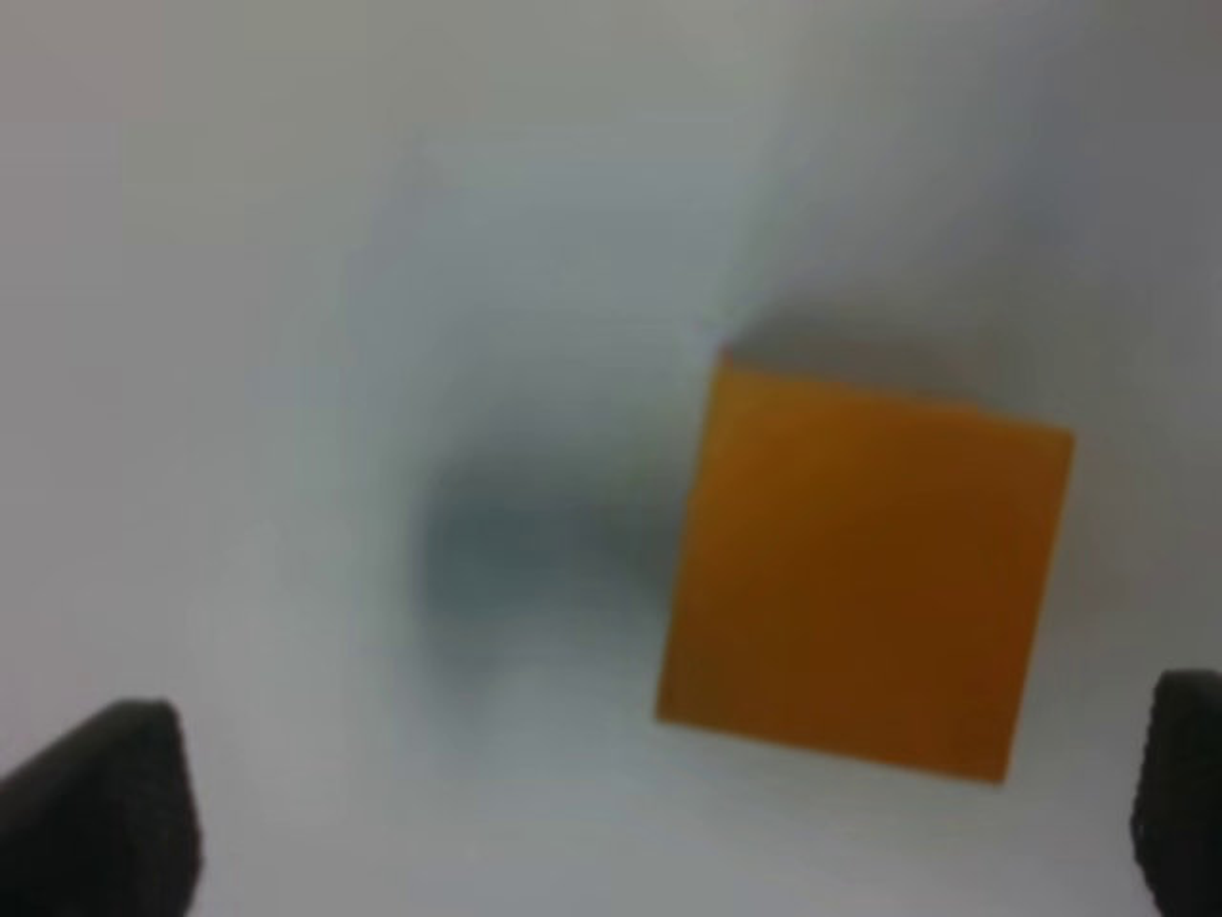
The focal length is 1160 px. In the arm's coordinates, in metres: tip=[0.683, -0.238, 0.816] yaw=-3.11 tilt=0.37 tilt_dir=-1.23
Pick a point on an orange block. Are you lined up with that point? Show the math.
Orange block: at (867, 543)
Where the gripper would land: (647, 708)
Offset right in the picture ~ 0.026 m
Offset up in the picture ~ 0.020 m
Picture right, in the arm's axes = (cos(yaw), sin(yaw)) = (cos(-3.11), sin(-3.11)) = (-1.000, -0.032)
Picture up, in the arm's axes = (-sin(yaw), cos(yaw)) = (0.032, -1.000)
Move = offset right * picture right + offset up * picture up = 0.026 * (-1.000, -0.032) + 0.020 * (0.032, -1.000) = (-0.025, -0.021) m
New position = tip + move = (0.683, -0.238) + (-0.025, -0.021) = (0.658, -0.259) m
Distance to move = sqrt((-0.025)**2 + (-0.021)**2) = 0.033 m
Lined up (within 0.02 m)? 0.033 >= 0.02, so no
